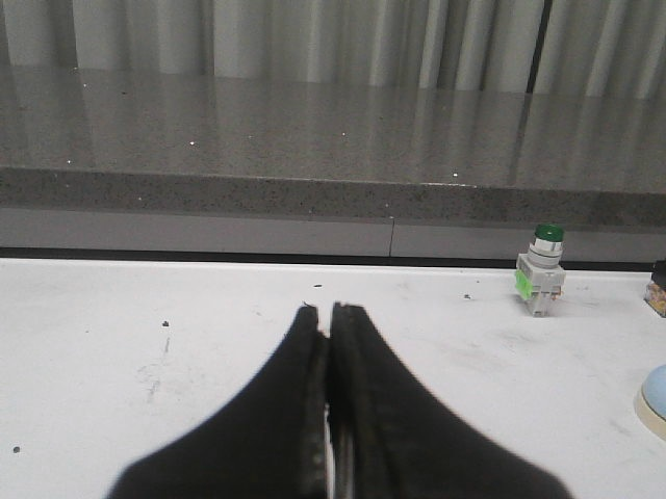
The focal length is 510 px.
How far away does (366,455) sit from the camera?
0.235ft

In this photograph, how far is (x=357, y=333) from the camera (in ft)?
0.338

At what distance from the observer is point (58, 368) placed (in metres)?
0.372

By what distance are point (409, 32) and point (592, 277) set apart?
0.730 metres

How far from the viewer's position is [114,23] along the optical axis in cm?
104.0

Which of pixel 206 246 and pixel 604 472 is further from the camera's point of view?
pixel 206 246

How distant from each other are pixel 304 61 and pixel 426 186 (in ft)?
2.223

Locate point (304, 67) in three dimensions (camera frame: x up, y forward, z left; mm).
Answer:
(342, 1097, 63)

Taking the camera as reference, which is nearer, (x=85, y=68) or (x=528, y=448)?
(x=528, y=448)

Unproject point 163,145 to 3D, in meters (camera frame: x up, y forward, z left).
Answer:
(0.093, 0.582, 0.193)

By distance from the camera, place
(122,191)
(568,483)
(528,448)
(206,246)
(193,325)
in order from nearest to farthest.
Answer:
(568,483) < (528,448) < (193,325) < (122,191) < (206,246)

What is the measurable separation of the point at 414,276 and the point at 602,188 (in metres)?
0.210

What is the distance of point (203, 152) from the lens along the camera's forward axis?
566mm

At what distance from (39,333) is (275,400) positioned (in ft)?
1.323

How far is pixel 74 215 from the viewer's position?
0.508 meters

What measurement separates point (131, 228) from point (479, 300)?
35.2cm

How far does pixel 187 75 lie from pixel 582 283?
87.0 centimetres

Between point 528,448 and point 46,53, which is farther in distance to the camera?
point 46,53

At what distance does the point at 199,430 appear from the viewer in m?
0.068

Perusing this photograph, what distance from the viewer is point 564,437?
34.1 cm

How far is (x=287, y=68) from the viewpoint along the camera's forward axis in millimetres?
1117

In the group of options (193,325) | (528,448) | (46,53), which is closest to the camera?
(528,448)

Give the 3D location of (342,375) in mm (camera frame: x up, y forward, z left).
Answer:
(-28, 96, -2)
